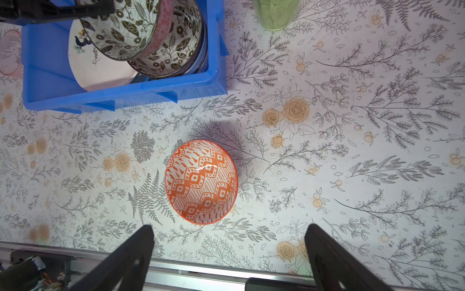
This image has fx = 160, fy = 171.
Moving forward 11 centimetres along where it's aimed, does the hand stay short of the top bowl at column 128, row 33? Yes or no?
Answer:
Yes
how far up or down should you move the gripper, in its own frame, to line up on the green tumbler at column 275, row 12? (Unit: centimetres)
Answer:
Up: 13.6 centimetres
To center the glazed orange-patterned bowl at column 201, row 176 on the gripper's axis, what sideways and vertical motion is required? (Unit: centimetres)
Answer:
Left: 4.8 centimetres; down: 9.5 centimetres
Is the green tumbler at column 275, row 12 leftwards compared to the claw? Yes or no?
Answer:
No
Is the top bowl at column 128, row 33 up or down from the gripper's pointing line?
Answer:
Up
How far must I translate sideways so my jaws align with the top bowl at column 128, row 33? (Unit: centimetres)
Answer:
Left: 12.9 centimetres
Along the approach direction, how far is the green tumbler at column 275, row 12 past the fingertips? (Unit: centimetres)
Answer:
Roughly 22.0 centimetres
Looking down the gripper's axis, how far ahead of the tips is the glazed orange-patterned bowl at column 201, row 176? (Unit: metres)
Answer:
Roughly 0.174 metres
